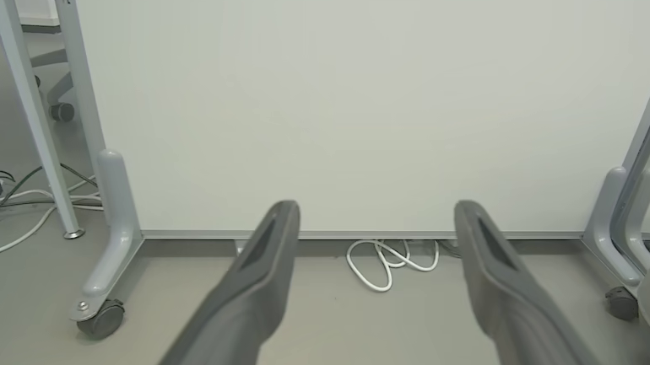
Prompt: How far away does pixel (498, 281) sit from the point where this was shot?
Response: That's 6.5 centimeters.

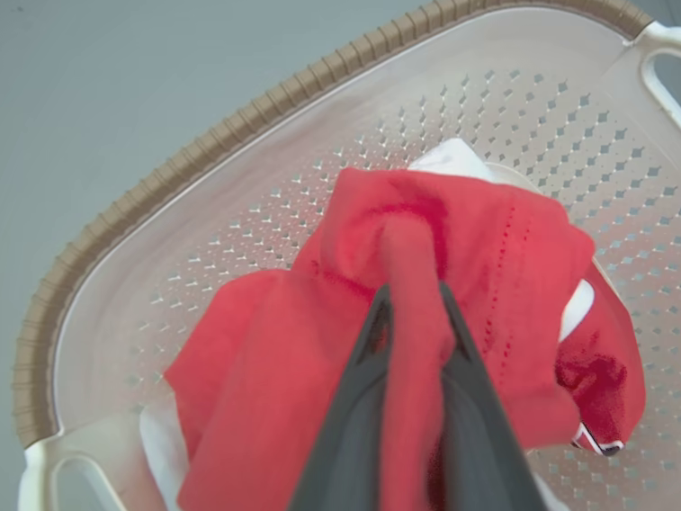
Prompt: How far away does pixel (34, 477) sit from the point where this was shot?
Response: That's 16.2 centimeters.

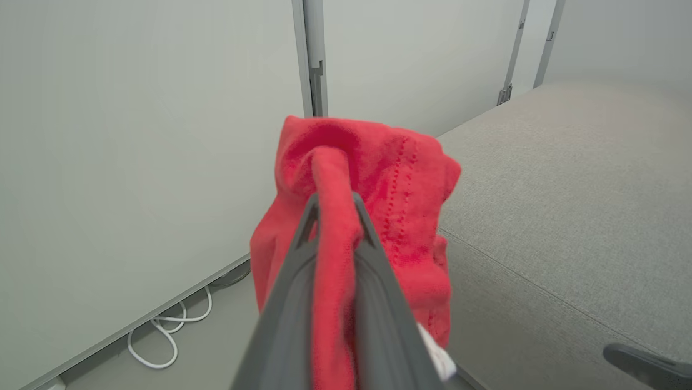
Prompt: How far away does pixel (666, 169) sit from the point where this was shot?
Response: That's 50.0 centimeters.

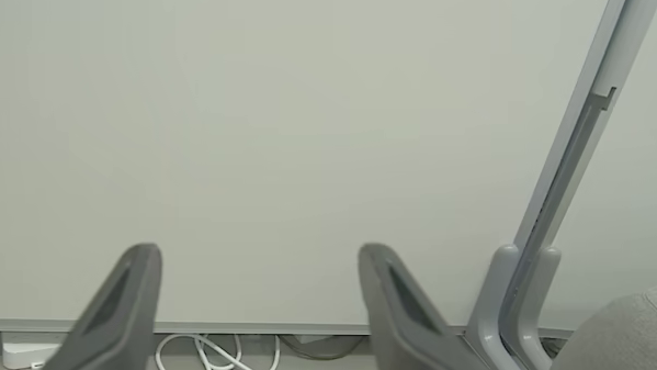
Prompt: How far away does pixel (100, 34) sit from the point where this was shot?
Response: That's 59.4 centimeters.

